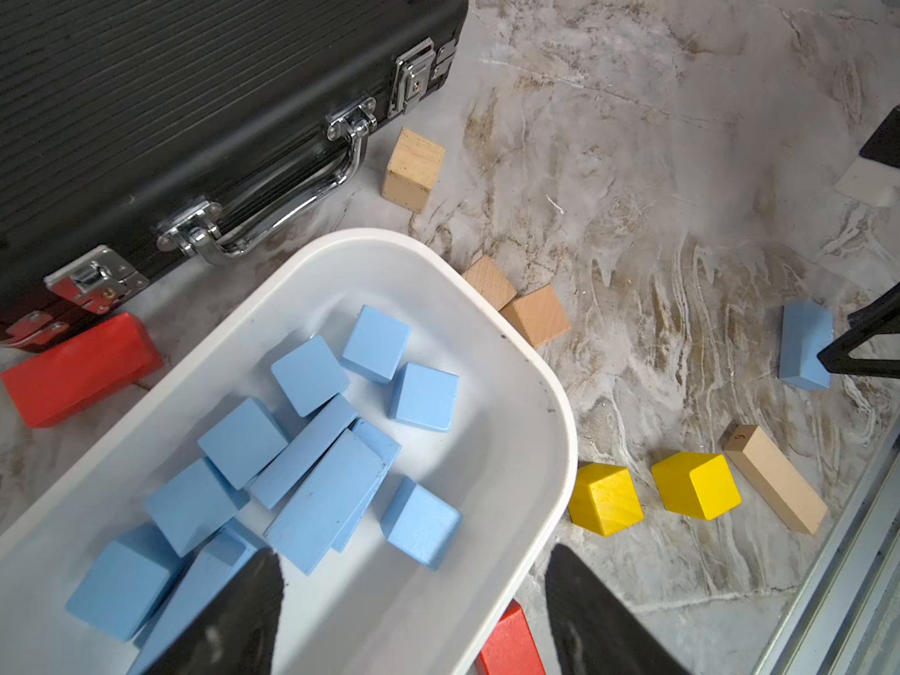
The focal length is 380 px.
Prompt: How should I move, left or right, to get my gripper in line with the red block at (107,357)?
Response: left

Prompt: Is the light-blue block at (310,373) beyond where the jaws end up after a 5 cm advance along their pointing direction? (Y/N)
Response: Y

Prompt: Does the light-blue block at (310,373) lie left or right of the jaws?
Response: left

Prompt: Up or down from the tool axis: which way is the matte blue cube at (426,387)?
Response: down

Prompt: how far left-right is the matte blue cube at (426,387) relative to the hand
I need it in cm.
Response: right by 0.6

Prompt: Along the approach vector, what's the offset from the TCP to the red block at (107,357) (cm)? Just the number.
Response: 10.4

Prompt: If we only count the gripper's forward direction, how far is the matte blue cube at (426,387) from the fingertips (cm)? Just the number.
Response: 11.1

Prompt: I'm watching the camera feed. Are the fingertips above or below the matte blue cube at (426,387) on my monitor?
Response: below

